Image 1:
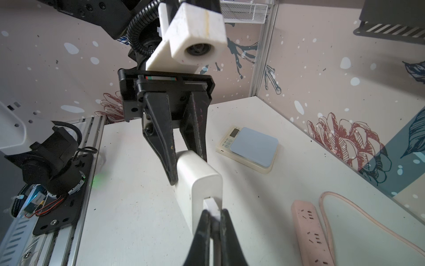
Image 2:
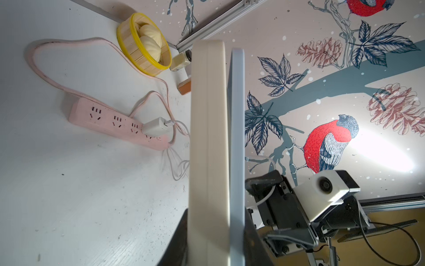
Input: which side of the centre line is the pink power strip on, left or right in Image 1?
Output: right
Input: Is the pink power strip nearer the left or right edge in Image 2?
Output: left
